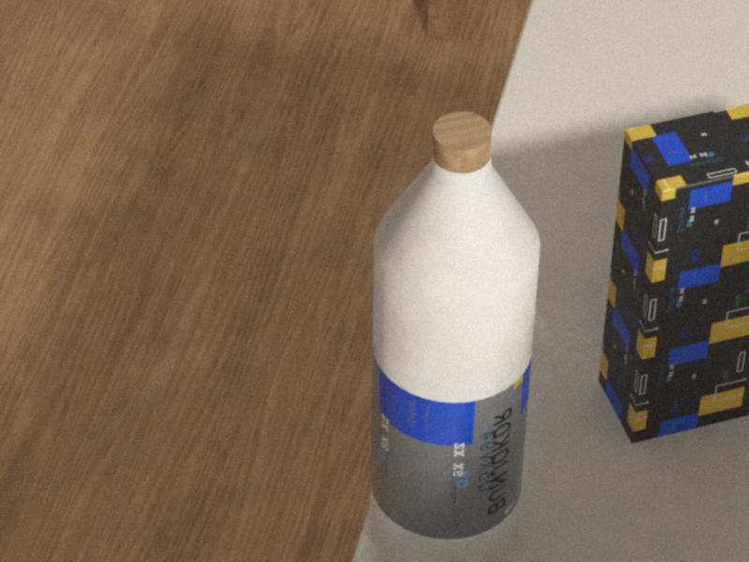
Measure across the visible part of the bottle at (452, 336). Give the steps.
Actual span ≈ 8.6 cm
Opposite edges: (372, 335), (531, 338)
Apparent span = √((531 - 372)² + (338 - 335)²) = 159 px
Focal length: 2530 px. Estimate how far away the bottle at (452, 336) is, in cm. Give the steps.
Distance from the camera = focal length · actual span / apparent span = 2530 · 8.6 / 159 = 136.8 cm
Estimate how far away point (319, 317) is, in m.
2.929
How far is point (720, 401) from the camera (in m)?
1.550
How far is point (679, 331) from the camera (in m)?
1.491
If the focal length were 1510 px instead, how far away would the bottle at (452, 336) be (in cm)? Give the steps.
Distance from the camera = focal length · actual span / apparent span = 1510 · 8.6 / 159 = 81.7 cm
